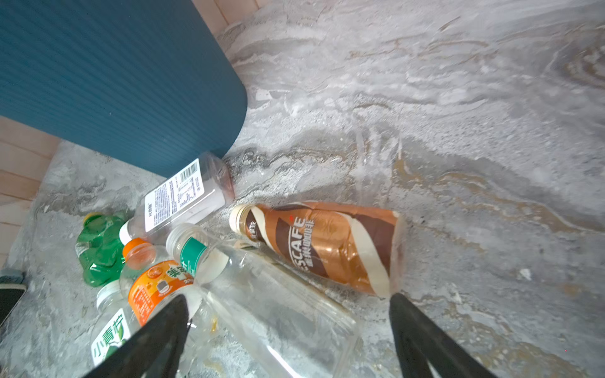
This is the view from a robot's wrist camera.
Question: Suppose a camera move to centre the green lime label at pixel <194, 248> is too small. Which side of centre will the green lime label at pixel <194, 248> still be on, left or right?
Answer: Left

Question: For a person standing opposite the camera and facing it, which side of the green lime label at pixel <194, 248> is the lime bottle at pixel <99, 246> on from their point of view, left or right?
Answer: Right

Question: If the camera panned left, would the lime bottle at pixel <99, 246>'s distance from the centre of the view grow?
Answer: No

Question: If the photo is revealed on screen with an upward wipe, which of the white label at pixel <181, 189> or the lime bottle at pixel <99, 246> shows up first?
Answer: The lime bottle

